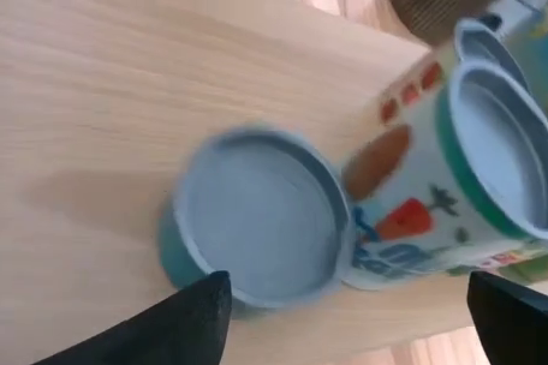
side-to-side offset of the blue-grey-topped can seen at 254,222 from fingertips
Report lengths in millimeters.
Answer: 34 mm to the left.
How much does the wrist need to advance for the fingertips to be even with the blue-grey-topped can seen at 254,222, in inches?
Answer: 1.3 in.
